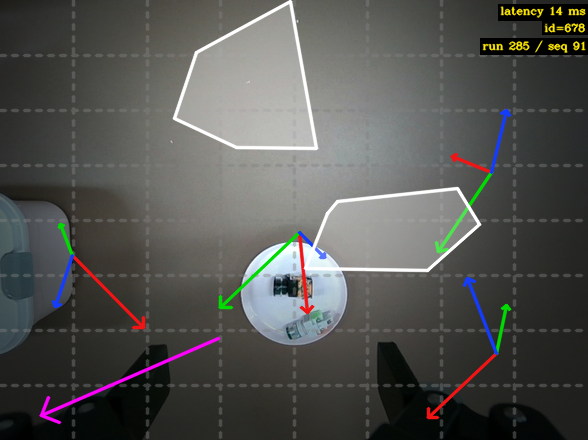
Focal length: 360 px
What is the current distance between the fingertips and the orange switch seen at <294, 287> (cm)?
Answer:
44
